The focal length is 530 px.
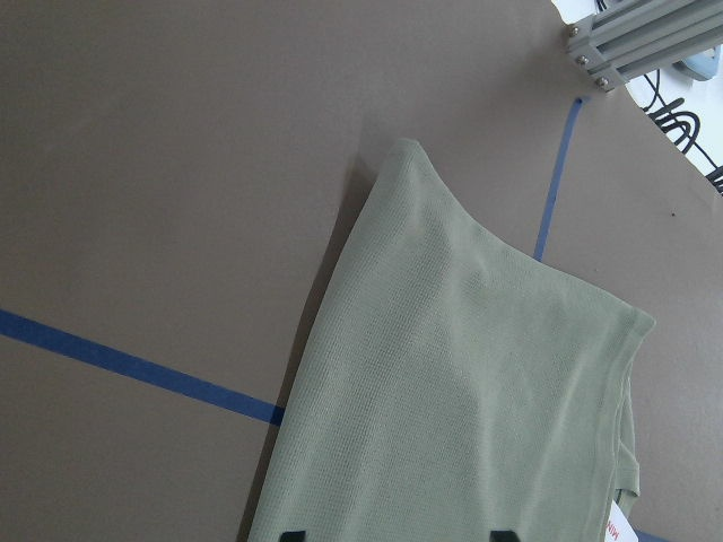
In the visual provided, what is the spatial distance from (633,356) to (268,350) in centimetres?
36.7

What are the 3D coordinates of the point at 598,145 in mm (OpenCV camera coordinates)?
(221, -121, 492)

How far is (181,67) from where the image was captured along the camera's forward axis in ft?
0.916

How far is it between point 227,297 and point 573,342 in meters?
0.299

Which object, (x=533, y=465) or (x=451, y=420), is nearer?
(x=451, y=420)

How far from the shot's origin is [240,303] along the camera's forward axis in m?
0.286

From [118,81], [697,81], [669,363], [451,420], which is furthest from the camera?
[697,81]

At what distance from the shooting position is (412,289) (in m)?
0.348

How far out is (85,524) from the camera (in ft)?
0.778

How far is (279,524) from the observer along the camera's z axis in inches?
11.10

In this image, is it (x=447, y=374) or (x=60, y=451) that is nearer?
(x=60, y=451)

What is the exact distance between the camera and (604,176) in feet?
1.622

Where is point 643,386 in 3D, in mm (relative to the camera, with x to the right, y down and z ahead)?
(268, 108, 501)

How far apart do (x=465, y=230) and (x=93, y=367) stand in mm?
254

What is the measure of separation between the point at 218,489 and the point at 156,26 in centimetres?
24.3

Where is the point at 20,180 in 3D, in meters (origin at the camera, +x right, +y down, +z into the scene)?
(-0.152, -0.042, 0.233)

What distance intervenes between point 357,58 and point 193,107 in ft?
0.393

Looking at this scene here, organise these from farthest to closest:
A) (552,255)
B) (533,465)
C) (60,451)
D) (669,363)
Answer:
(669,363)
(552,255)
(533,465)
(60,451)

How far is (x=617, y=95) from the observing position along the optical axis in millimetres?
517

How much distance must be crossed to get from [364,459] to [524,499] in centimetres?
15.3

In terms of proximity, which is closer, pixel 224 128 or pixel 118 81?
pixel 118 81

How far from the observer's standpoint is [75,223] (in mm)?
245

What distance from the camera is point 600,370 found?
0.459 meters
